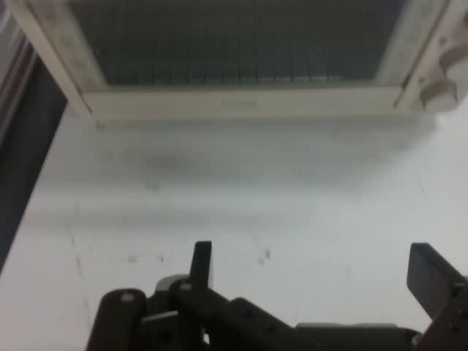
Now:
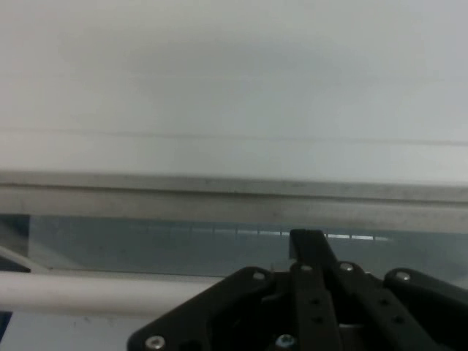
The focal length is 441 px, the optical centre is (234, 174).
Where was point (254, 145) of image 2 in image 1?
out of view
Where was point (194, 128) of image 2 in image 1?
out of view
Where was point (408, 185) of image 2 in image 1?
out of view
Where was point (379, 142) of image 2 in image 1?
out of view
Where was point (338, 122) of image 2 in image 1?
out of view
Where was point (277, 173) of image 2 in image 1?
out of view
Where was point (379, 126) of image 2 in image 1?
out of view
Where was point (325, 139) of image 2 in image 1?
out of view
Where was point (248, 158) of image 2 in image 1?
out of view
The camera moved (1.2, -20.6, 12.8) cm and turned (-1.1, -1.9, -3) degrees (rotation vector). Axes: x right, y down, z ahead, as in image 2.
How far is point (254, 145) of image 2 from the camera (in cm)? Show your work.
In image 1: out of view, so can't triangulate
Estimated depth ≈ 21.2 cm
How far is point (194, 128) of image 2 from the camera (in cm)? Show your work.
In image 1: out of view, so can't triangulate
Estimated depth ≈ 21.6 cm
